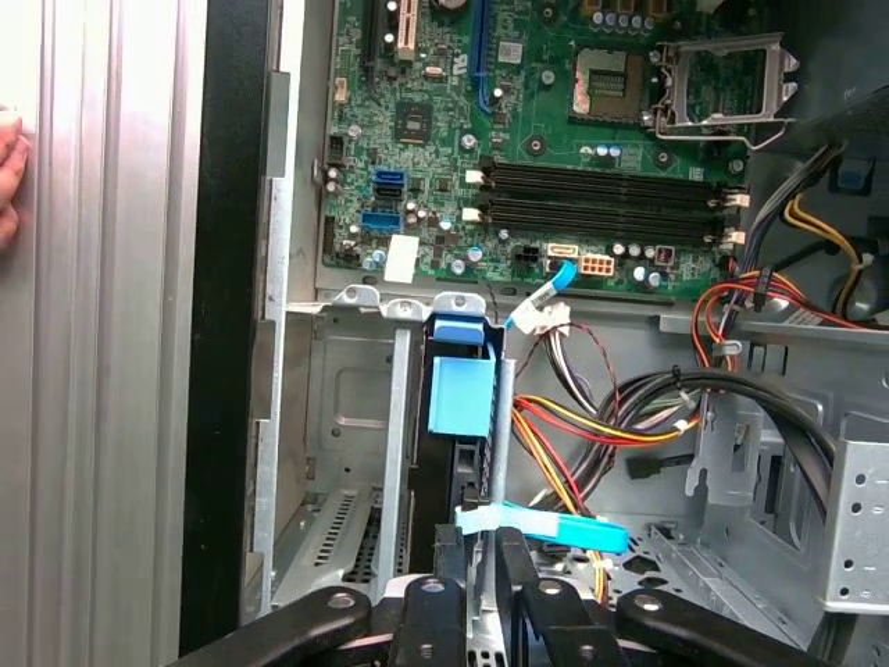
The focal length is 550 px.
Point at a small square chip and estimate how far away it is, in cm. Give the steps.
Pixel: (411, 114)
Endpoints: (412, 142), (415, 101)
Apparent span = sqrt((415 - 412)^2 + (142 - 101)^2) = 41 px
Physical span: about 2.3 cm
Depth = focal length * physical span / apparent span = 550 * 2.3 / 41 = 30.9 cm
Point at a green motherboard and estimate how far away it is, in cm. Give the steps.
Pixel: (492, 139)
Endpoints: (330, 126), (746, 152)
Apparent span = sqrt((746 - 330)^2 + (152 - 126)^2) = 417 px
Physical span: about 24.4 cm
Depth = focal length * physical span / apparent span = 550 * 24.4 / 417 = 32.2 cm
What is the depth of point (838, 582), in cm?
18.9
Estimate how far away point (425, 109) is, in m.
0.316
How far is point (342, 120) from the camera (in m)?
0.316
